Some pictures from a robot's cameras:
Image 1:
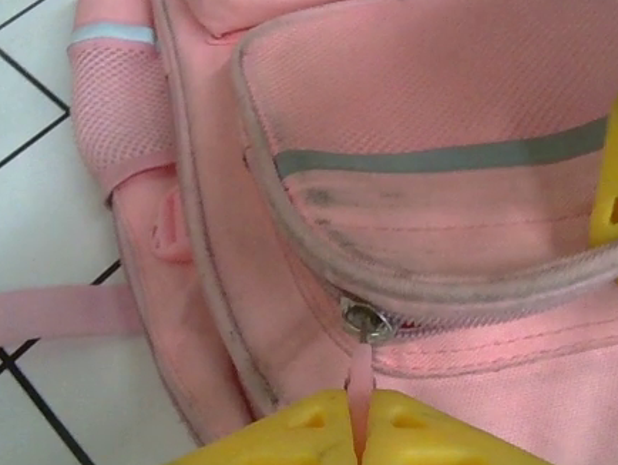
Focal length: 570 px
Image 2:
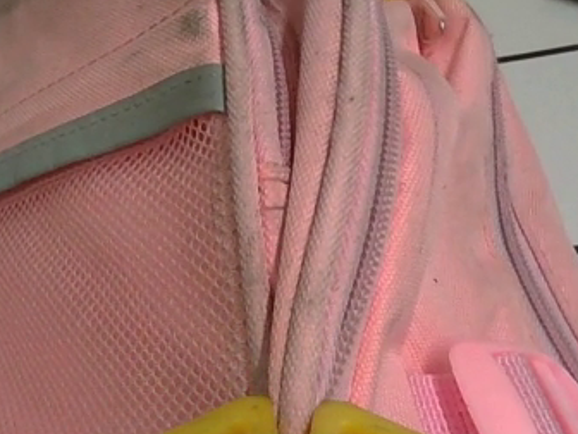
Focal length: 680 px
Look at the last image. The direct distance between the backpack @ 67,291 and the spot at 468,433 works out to 82 mm.
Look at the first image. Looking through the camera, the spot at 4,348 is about 254 mm away.
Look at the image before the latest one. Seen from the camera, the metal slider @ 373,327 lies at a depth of 118 mm.
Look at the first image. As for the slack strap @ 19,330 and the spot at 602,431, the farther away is the slack strap @ 19,330.
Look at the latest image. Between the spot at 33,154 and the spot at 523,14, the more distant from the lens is the spot at 523,14.
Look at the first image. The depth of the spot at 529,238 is 129 mm.
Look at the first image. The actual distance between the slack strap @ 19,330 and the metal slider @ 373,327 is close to 199 mm.
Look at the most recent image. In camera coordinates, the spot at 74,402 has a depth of 133 mm.
